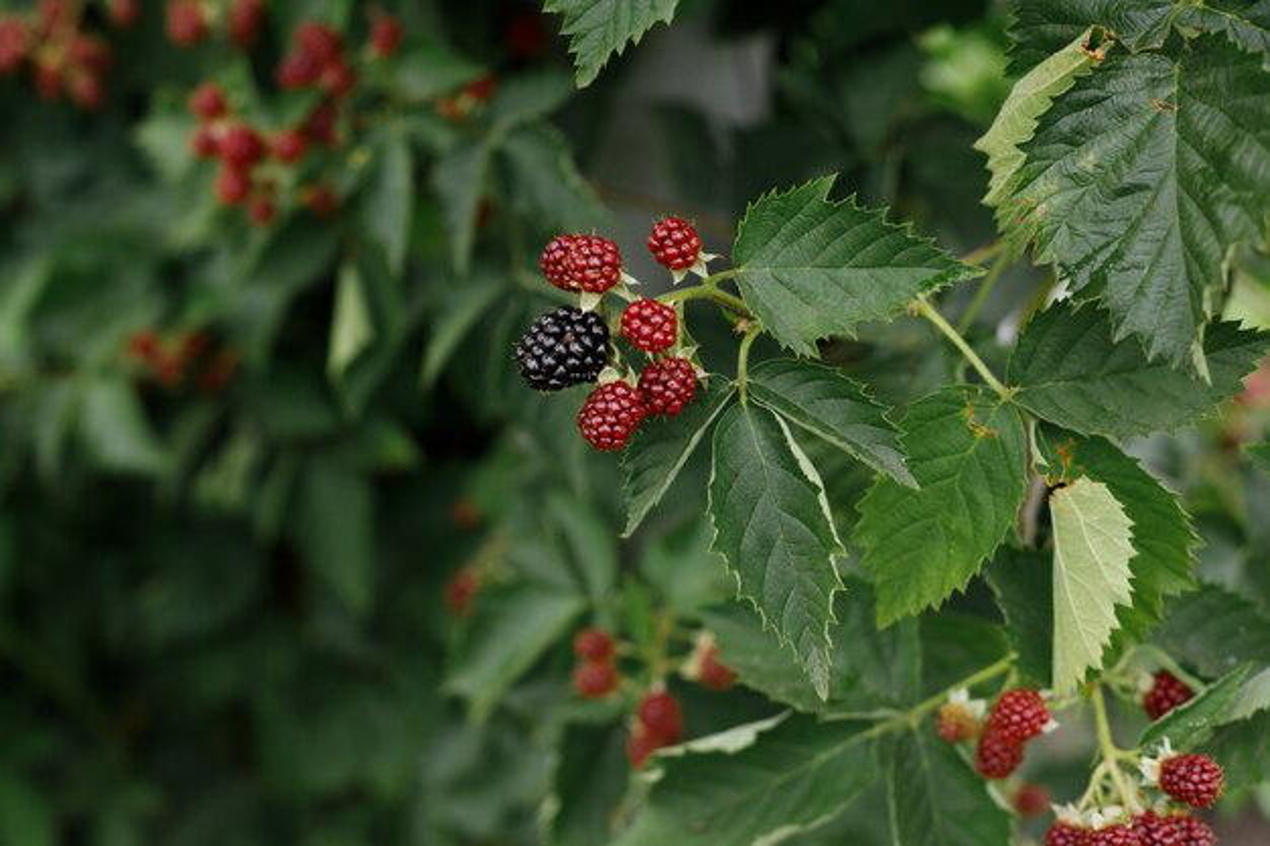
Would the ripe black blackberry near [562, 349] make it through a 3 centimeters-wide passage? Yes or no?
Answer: yes
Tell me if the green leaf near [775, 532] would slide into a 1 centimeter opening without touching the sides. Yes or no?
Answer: no
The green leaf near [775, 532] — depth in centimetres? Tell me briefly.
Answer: 47.8 centimeters from the camera.
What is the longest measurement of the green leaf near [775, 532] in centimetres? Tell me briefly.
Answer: Probably 6.7 centimeters.
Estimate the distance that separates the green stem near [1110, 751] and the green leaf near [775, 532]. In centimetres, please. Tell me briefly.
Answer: About 9.5 centimeters apart.
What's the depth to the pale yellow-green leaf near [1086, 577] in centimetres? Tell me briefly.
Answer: About 49.3 centimeters from the camera.
